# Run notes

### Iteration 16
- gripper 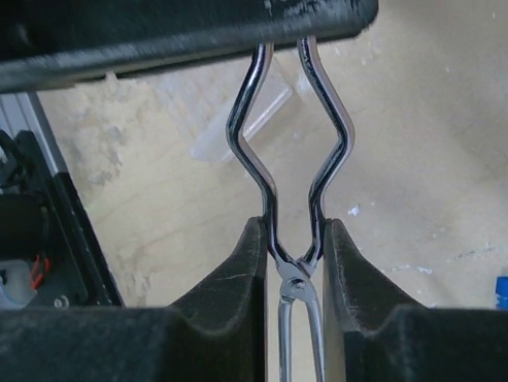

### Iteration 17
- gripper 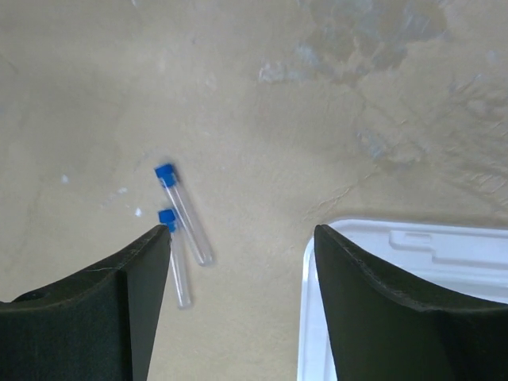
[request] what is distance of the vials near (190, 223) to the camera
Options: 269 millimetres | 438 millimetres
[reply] 269 millimetres
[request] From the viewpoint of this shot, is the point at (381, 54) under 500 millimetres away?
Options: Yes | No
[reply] Yes
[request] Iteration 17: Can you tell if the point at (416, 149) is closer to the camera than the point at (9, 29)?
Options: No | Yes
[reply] Yes
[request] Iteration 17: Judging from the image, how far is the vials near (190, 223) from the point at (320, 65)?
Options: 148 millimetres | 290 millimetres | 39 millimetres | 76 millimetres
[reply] 148 millimetres
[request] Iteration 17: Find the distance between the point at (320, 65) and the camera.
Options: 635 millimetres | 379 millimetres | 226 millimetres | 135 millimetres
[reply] 226 millimetres
